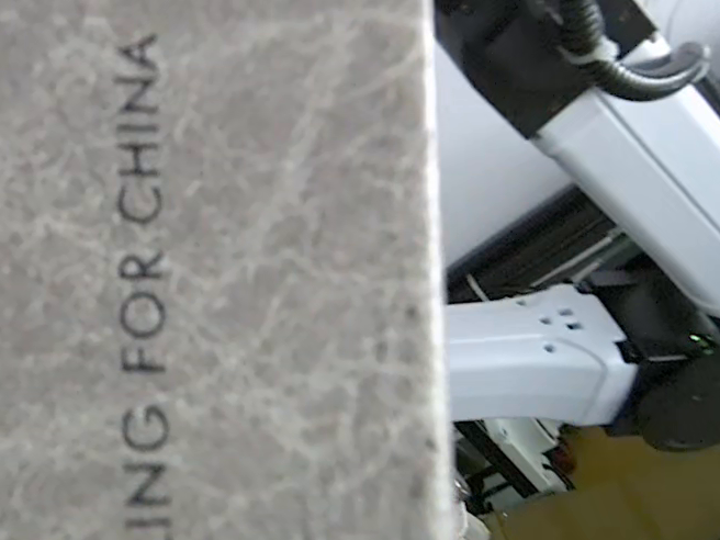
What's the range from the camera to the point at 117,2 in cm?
7.1
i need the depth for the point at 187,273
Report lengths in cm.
6.9
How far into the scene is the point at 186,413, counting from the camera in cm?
6.7
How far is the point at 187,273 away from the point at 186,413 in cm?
1.2
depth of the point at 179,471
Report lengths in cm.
6.6
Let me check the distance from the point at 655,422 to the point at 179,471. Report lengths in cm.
45.1
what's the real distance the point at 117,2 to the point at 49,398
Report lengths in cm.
3.8
